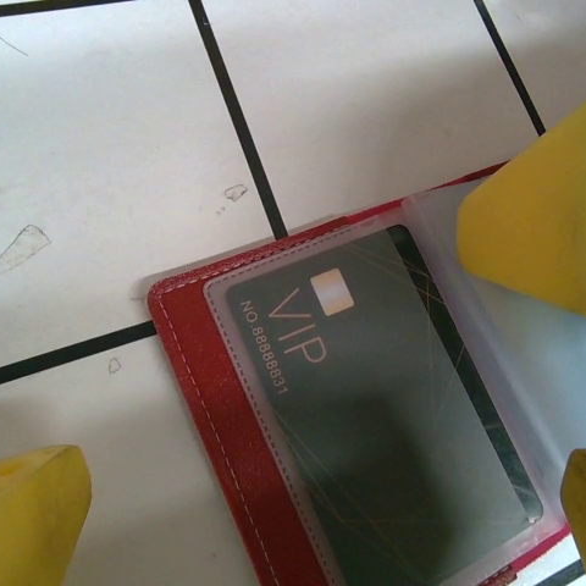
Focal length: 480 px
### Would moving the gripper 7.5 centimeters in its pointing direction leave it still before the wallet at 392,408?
no

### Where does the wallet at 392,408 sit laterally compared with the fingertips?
It comes to 0.018 meters right.

